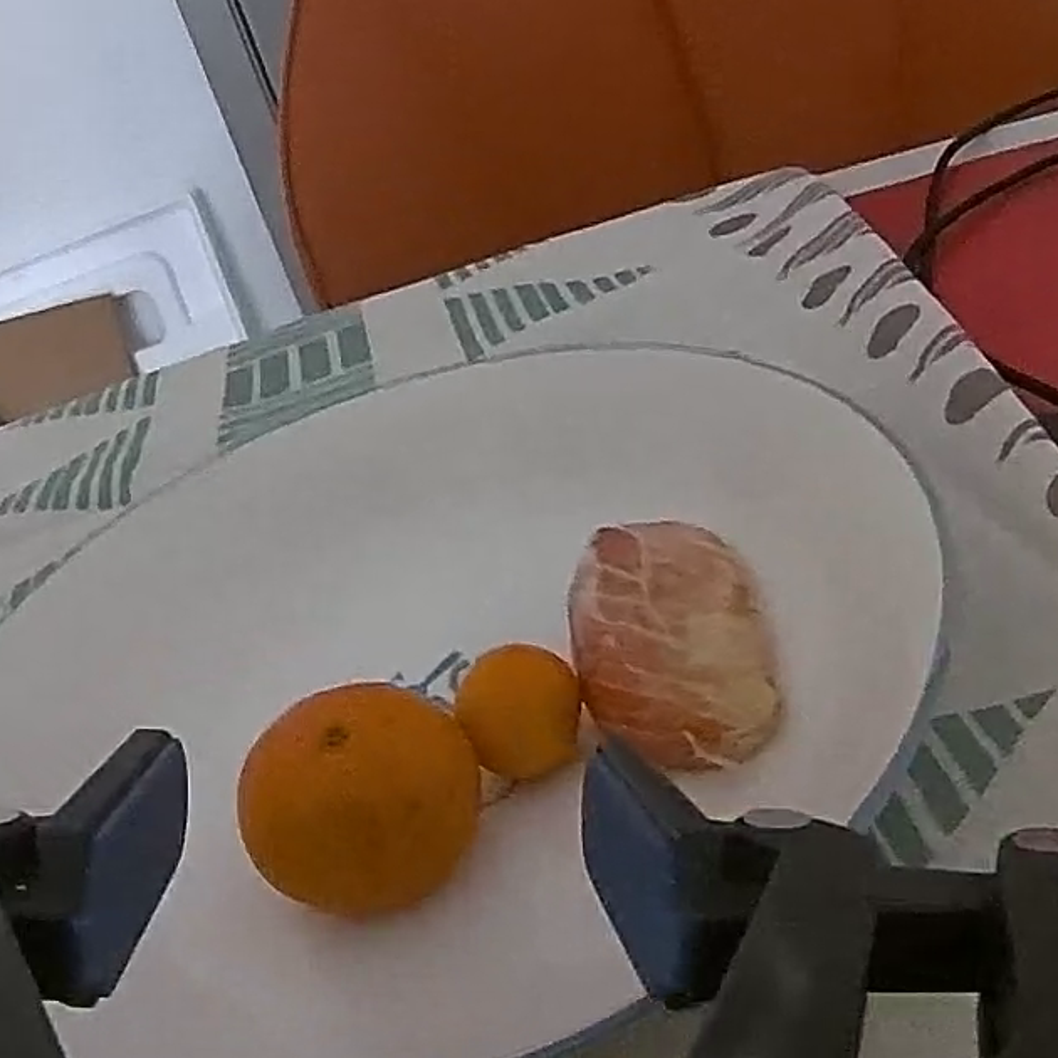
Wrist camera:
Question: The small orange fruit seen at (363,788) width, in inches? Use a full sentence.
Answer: Edge to edge, the small orange fruit seen at (363,788) spans 1.6in.

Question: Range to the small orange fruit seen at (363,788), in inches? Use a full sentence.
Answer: Looking through the camera, the small orange fruit seen at (363,788) is about 7.9in away.

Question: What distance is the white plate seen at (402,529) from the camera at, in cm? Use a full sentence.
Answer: Along the camera's viewing axis, the white plate seen at (402,529) is 30.2cm out.

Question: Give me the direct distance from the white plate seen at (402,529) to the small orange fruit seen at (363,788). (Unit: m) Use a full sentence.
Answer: The distance from the white plate seen at (402,529) to the small orange fruit seen at (363,788) is 0.109m.

